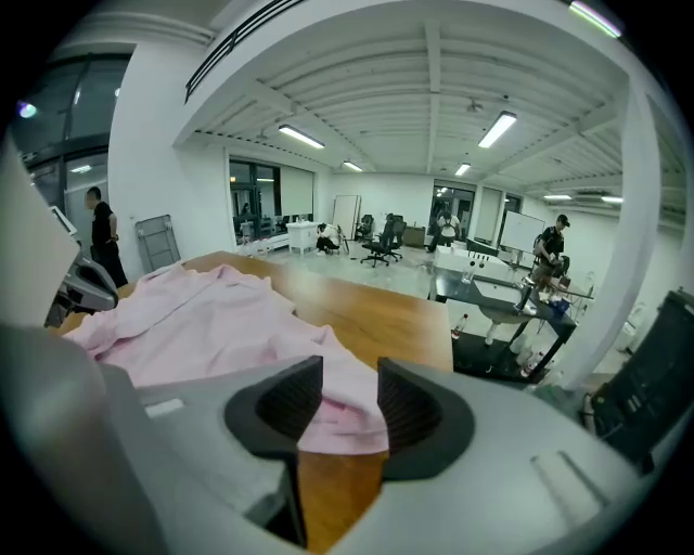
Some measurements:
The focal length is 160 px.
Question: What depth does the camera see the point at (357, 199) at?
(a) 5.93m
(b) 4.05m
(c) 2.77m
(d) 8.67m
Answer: a

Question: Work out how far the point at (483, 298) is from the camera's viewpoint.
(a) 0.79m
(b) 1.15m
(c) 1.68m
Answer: a

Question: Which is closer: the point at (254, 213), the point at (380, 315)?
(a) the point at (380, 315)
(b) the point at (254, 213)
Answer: a

